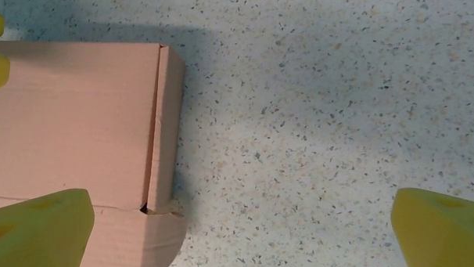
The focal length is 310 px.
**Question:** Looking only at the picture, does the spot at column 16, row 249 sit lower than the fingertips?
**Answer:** Yes.

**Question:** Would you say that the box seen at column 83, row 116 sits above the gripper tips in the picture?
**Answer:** Yes.

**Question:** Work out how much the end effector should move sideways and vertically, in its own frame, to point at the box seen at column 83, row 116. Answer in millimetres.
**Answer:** Go 98mm left and 27mm down.

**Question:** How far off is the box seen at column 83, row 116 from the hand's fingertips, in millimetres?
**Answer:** Estimated at 140mm.

